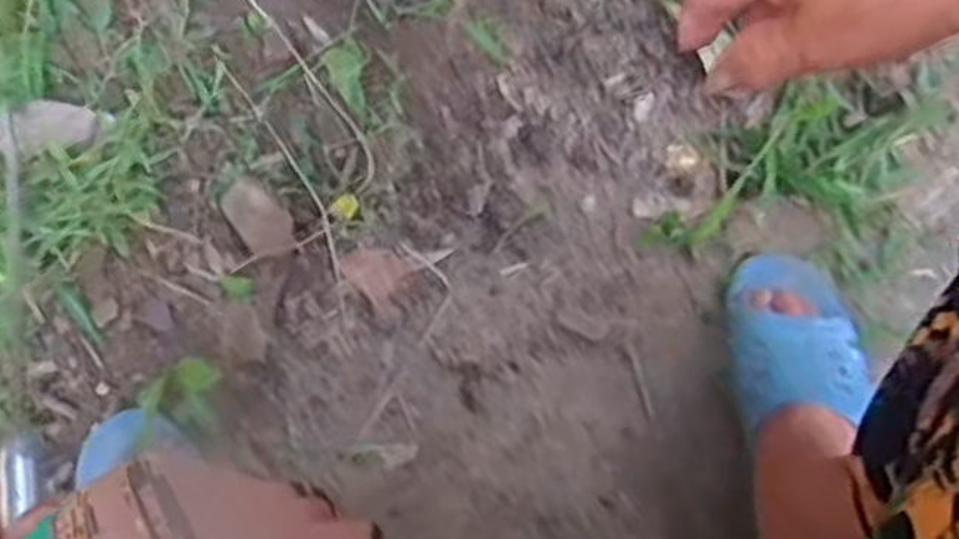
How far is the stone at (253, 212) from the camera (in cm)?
66.2
